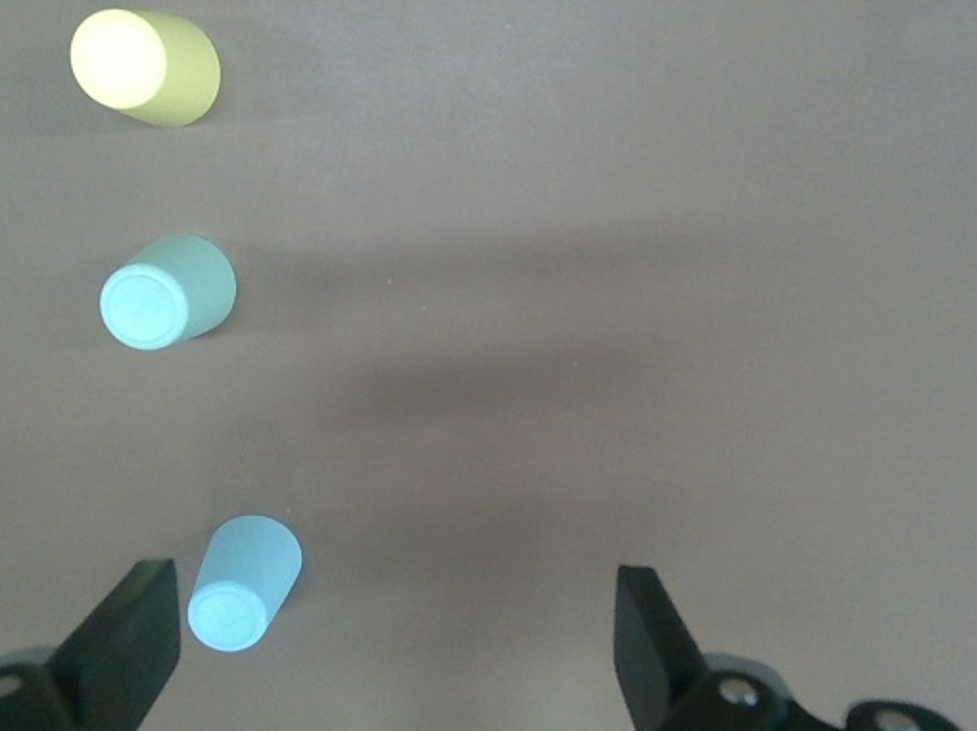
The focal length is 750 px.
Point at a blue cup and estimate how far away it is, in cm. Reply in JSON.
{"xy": [242, 586], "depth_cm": 52.4}
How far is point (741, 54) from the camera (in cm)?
52.2
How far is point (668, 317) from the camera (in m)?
0.56
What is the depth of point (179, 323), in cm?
47.1
